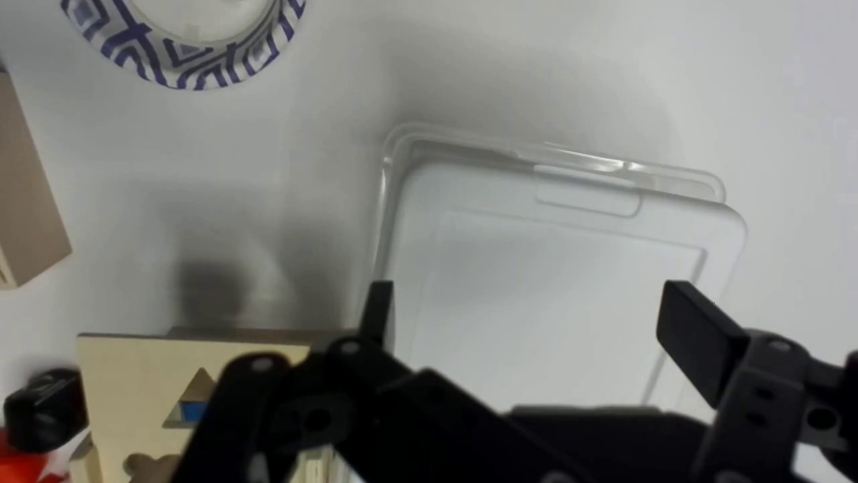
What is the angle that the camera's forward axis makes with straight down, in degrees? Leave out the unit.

23

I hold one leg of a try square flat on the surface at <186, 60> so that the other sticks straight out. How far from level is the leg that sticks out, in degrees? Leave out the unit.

25

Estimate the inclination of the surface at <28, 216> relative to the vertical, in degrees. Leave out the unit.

3

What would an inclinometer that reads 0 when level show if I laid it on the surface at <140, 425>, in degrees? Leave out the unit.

2

